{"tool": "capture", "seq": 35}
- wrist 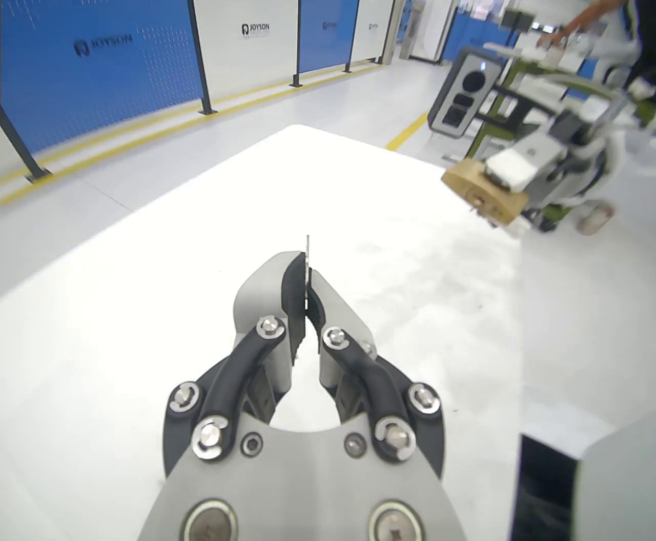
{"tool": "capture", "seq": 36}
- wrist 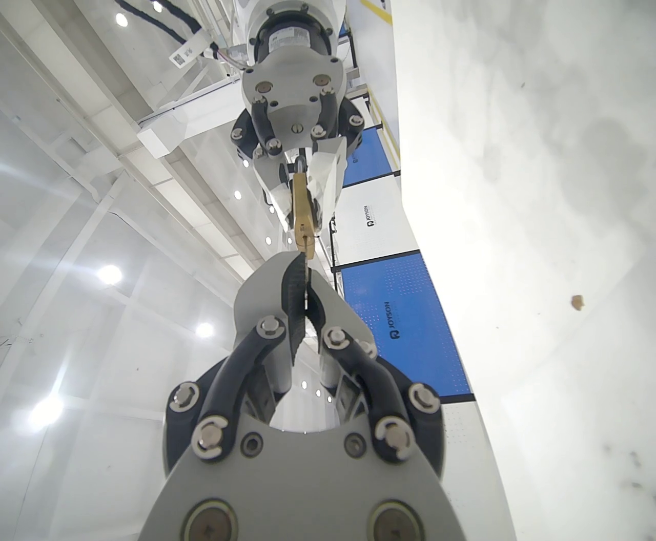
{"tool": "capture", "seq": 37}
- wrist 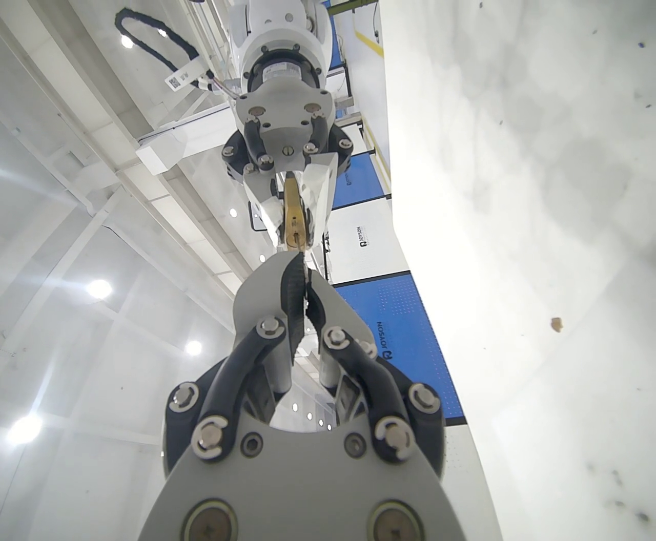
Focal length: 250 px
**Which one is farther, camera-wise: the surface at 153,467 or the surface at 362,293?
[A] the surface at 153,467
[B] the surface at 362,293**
A

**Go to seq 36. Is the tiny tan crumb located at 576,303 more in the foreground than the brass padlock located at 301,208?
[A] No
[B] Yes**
A

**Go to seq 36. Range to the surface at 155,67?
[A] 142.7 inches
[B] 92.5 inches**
A

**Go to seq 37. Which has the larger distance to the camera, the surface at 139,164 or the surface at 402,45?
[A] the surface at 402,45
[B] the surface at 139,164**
B

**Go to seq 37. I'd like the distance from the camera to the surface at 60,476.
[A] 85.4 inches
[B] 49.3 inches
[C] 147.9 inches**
A

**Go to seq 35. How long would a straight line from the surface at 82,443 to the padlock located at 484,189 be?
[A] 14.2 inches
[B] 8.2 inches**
A

